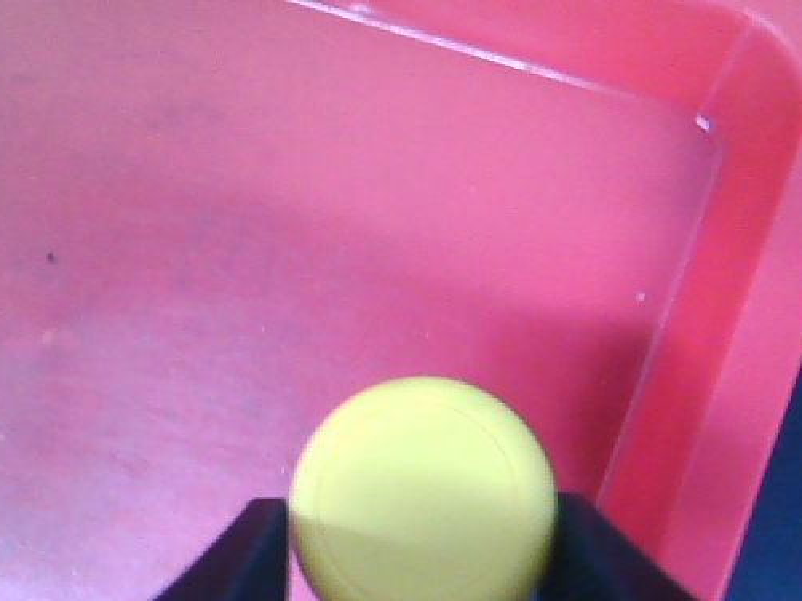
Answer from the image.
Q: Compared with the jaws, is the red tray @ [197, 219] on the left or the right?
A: left
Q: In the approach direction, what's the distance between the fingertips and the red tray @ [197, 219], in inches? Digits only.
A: 4.5
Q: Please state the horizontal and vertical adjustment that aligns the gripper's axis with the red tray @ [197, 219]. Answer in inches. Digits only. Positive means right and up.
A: (-2.3, 1.1)
